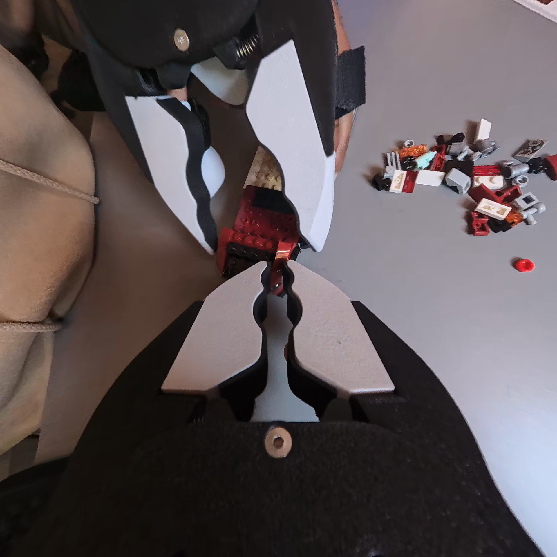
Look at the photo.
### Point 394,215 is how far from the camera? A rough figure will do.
approx. 7 inches

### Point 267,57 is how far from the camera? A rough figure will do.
approx. 3 inches

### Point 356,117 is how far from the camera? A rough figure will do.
approx. 8 inches

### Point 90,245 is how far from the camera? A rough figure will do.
approx. 9 inches

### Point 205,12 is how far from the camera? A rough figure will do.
approx. 3 inches

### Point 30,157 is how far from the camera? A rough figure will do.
approx. 8 inches

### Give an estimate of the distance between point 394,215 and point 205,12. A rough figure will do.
approx. 6 inches

